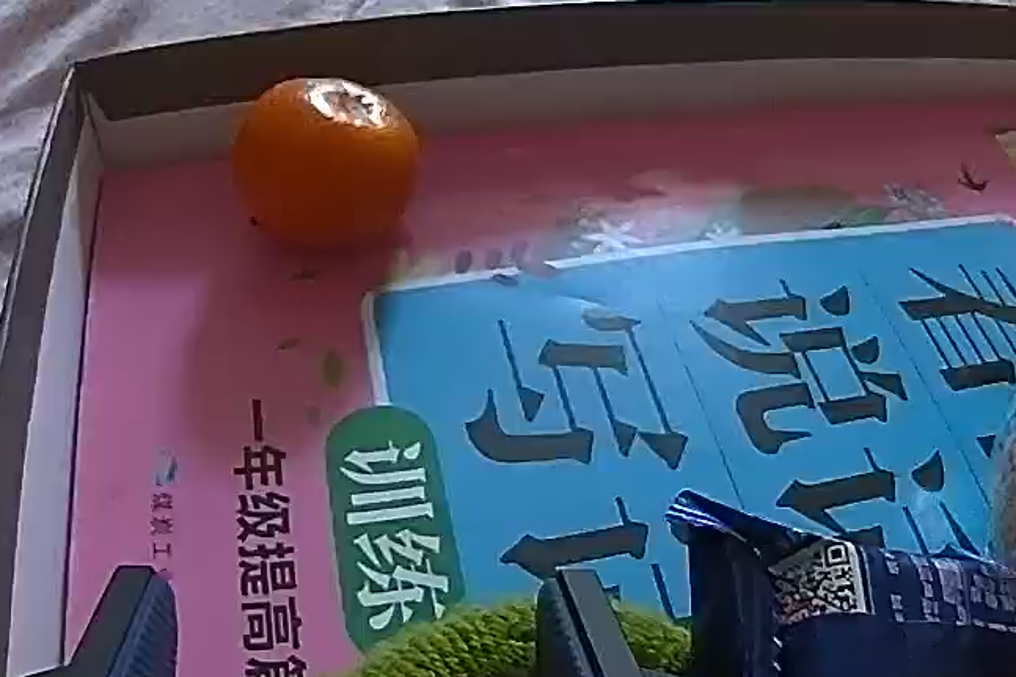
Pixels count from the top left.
**Question:** Trimming one side off the image so that the part of the shallow tray @ (27,365) is cut out, which side goes, the left or right?
**Answer:** left

**Question:** Which way must the camera pan, left or right, for the shallow tray @ (27,365) to arrive at the middle of the frame?
**Answer:** left

